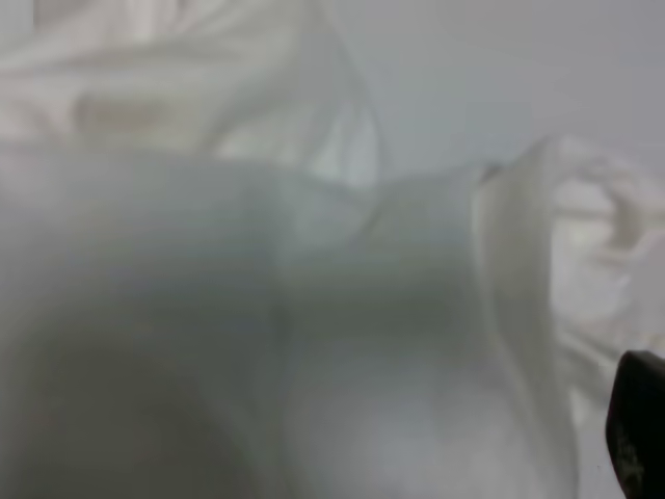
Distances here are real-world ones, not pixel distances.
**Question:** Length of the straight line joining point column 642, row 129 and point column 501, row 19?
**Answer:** 16.3 cm.

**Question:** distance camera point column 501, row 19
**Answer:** 33.0 cm.

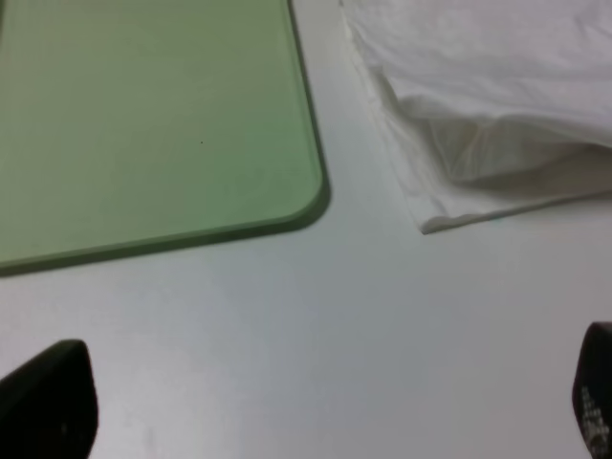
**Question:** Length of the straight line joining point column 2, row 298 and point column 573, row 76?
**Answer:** 41.6 cm.

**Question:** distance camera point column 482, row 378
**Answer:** 34.8 cm.

